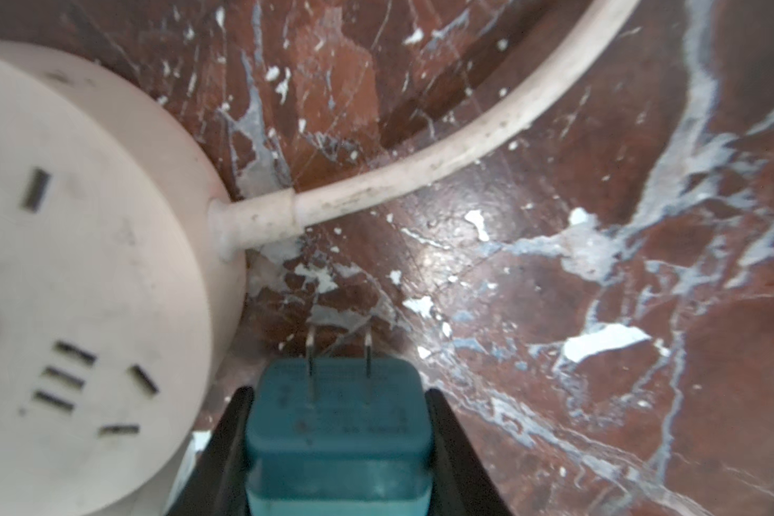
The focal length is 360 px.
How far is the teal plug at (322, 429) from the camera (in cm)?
7.7
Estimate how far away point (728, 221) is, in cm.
10.6
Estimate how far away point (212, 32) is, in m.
0.084
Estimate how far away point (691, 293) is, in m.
0.112
